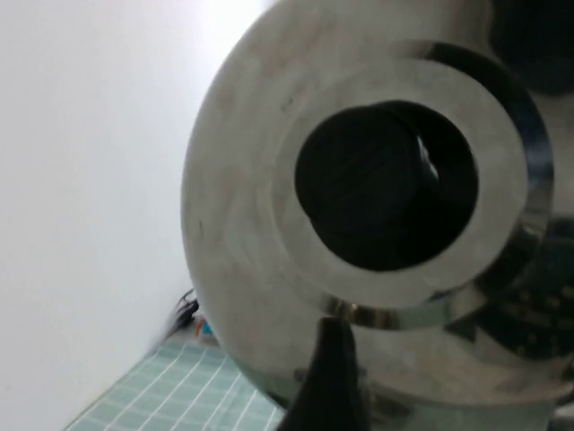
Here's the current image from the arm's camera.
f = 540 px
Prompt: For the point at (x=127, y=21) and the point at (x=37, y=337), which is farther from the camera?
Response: point at (x=127, y=21)

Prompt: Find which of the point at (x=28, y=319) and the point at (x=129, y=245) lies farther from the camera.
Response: point at (x=129, y=245)

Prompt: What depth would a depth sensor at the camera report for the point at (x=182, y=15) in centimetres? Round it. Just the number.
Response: 90

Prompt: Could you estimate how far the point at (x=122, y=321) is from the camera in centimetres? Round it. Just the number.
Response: 85

